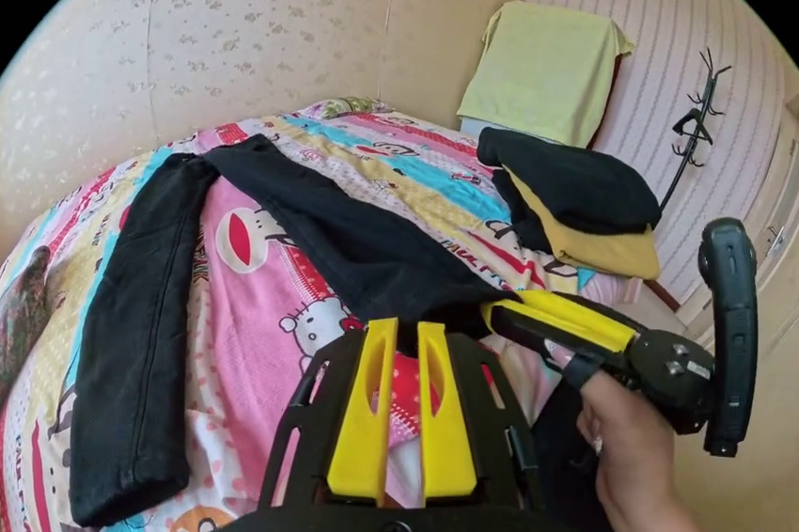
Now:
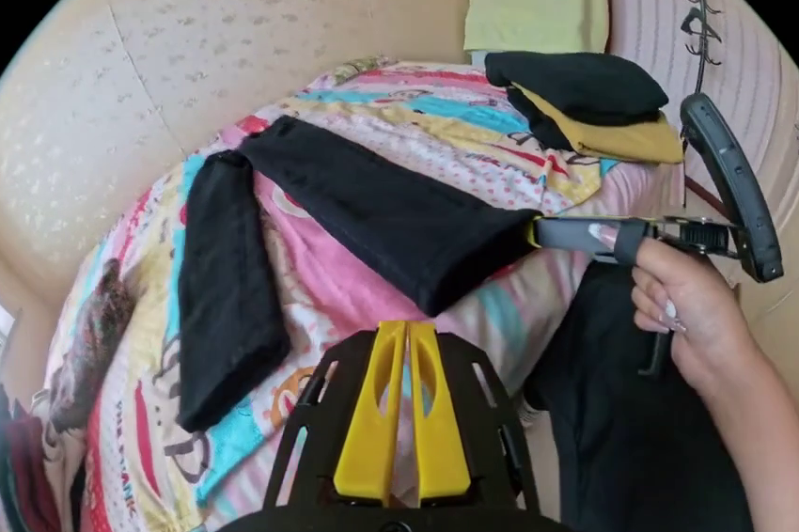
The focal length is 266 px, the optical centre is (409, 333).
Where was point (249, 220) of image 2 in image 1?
[181, 257]
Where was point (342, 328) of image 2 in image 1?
[253, 475]
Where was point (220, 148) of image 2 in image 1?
[190, 150]
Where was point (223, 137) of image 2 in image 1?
[199, 138]
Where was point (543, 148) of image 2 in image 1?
[521, 246]
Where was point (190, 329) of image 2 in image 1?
[86, 391]
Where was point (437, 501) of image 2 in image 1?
on the gripper
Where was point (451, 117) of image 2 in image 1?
[431, 188]
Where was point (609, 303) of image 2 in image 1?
[568, 445]
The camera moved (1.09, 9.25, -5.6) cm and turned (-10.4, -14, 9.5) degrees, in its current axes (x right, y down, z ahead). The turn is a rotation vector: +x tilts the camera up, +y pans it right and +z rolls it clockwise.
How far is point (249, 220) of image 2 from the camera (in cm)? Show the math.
Match in image 1: (181, 257)
Lens distortion: too large to triangulate
Estimated depth ≈ 44.5 cm
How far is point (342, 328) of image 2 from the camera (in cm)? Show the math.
Match in image 1: (253, 475)
Lens distortion: too large to triangulate
Estimated depth ≈ 25.7 cm
